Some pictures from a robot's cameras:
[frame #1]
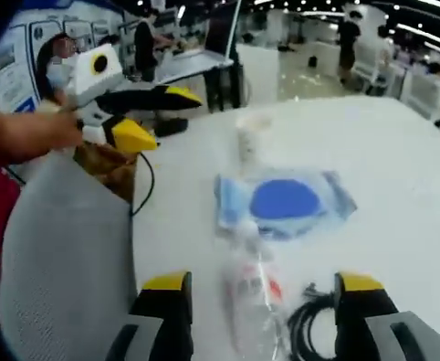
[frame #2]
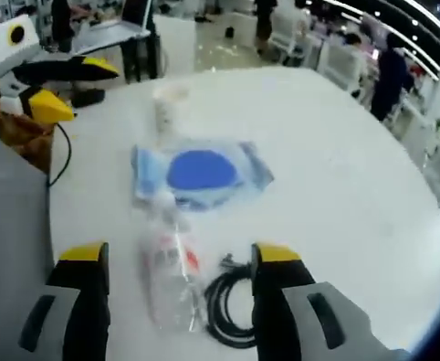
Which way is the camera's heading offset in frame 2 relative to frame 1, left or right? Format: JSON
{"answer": "right"}

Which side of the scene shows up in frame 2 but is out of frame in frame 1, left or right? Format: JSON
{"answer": "right"}

